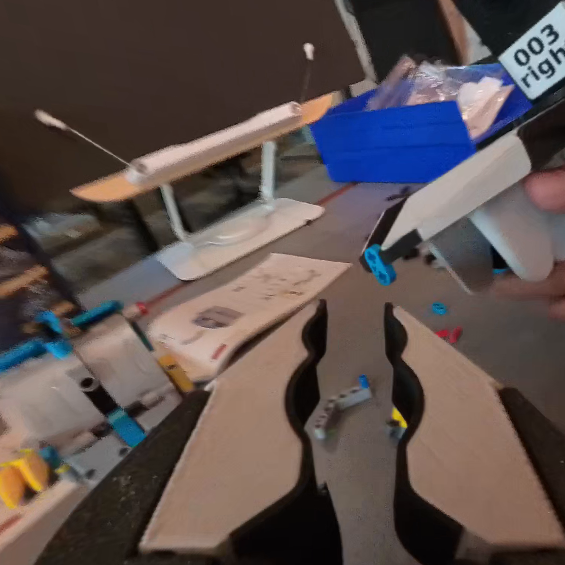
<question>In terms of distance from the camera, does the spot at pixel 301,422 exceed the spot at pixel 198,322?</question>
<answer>Nope.</answer>
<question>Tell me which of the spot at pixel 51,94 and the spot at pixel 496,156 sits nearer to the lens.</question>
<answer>The spot at pixel 496,156.</answer>
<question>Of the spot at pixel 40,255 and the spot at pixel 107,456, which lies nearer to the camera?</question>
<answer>The spot at pixel 107,456.</answer>
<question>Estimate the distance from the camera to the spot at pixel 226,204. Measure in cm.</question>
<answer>Around 325.0 cm.</answer>
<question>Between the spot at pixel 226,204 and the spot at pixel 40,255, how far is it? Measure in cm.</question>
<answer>Around 283.6 cm.</answer>
